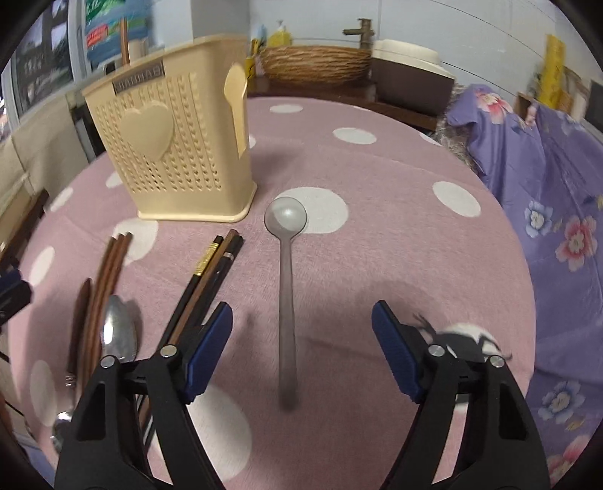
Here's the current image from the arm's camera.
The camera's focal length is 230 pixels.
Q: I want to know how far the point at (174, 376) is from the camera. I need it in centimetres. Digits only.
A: 6.0
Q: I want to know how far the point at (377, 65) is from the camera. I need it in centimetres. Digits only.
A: 43.2
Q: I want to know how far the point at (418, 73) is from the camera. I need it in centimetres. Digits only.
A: 38.0
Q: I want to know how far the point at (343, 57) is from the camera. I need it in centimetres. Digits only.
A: 48.3
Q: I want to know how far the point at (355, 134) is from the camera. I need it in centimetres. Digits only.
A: 33.8
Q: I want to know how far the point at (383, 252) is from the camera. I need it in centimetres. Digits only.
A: 18.0
